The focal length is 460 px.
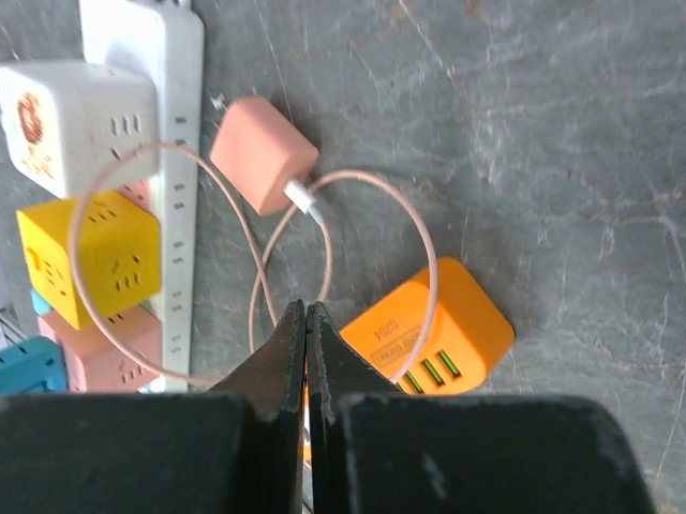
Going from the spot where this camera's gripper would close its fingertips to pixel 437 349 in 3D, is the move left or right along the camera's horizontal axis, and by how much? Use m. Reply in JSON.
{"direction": "right", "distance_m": 0.049}

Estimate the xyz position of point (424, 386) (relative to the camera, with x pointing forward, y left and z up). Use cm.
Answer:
(19.7, -3.4, -5.4)

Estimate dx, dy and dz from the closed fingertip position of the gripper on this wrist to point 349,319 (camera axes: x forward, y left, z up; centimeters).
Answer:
(10.5, -1.5, -1.7)

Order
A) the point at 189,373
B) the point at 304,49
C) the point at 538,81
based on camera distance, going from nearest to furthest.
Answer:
the point at 538,81, the point at 304,49, the point at 189,373

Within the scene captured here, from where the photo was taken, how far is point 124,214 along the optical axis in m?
0.275

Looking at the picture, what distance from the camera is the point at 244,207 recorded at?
10.83 inches

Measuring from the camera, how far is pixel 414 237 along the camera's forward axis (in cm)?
21.4

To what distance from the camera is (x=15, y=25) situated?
0.371 m

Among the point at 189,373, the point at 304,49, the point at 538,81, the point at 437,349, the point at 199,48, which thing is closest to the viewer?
the point at 538,81

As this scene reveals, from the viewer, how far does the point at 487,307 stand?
19.6 cm

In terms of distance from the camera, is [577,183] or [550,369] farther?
[550,369]

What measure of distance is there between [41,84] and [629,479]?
246 mm

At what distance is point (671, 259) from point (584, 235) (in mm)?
27

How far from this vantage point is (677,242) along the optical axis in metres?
0.158

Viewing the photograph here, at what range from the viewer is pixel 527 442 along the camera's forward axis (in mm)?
33

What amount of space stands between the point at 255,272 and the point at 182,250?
58mm

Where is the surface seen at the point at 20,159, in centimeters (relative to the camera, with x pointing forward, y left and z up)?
(23.1, 16.9, 5.2)

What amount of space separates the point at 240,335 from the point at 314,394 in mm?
255

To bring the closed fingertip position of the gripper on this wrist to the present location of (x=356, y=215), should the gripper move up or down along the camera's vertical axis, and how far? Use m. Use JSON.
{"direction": "up", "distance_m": 0.038}

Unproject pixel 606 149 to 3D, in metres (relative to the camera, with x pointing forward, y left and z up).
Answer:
(0.161, -0.088, 0.036)

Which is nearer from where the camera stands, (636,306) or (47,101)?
(636,306)

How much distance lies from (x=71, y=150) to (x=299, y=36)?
4.74 inches

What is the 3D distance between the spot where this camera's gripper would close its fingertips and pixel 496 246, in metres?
0.089

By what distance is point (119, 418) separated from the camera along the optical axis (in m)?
0.032

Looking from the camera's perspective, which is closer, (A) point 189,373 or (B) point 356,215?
(B) point 356,215

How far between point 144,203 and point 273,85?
11.6 cm

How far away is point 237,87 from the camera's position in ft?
0.812
